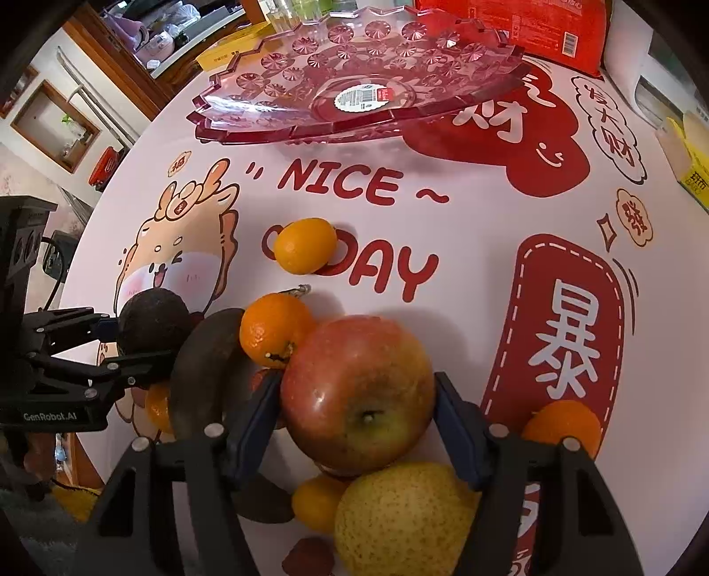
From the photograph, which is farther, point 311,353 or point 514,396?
point 514,396

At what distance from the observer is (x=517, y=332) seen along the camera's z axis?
0.129 metres

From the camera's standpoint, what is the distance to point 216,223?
0.634 ft

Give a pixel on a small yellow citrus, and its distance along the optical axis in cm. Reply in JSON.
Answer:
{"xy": [317, 500], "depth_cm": 10.5}

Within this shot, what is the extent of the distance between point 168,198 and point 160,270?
0.301 feet

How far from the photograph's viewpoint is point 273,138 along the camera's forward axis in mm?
111

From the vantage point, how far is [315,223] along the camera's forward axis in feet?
0.468

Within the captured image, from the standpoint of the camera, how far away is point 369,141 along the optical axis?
18.2cm

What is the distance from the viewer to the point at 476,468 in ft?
0.201

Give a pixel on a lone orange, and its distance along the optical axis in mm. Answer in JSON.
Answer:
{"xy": [306, 246], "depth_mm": 140}

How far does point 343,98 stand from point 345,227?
0.149 m

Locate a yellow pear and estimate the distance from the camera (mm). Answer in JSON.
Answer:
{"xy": [403, 519], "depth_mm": 67}

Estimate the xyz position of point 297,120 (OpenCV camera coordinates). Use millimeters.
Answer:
(-52, -165, 197)

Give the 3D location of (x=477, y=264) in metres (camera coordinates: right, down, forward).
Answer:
(0.070, -0.023, 0.143)

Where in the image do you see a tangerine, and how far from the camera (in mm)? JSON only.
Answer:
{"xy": [275, 330], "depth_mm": 122}

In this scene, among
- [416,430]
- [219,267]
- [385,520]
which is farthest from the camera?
[219,267]

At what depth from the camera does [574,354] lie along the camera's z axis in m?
0.117

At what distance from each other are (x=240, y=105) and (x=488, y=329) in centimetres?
25.7

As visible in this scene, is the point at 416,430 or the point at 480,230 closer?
the point at 416,430

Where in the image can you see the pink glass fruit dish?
(354, 75)

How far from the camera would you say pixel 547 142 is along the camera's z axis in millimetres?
152

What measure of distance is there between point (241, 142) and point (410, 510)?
0.178 metres

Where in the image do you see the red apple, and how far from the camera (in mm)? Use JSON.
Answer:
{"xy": [359, 394], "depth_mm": 87}
